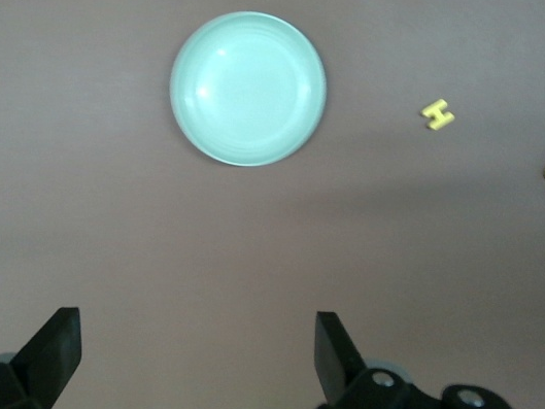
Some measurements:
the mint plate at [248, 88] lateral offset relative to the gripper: 4.4 cm right
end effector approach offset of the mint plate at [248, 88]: 39.8 cm
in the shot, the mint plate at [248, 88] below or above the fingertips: above
